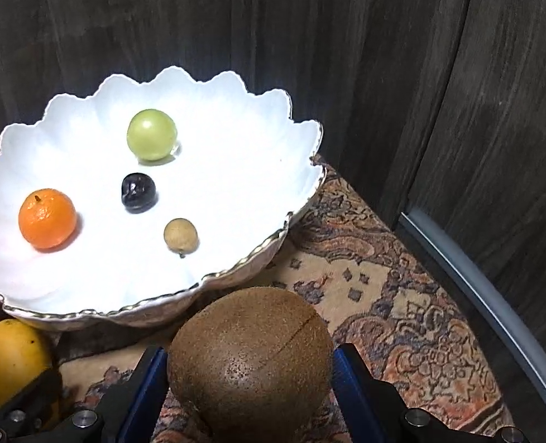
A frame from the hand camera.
Question: depth of the point at (344, 210)
1: 28.8 centimeters
2: 40.4 centimeters
Answer: 1

Question: What's the camera depth reading for the kiwi at pixel (251, 367)?
1: 14.0 centimeters
2: 20.5 centimeters
3: 6.6 centimeters
4: 9.6 centimeters
Answer: 4

Question: What is the distance between the camera and the point at (456, 129)?
1: 6.2 centimeters
2: 13.4 centimeters
3: 29.4 centimeters
4: 2.8 centimeters
Answer: 3

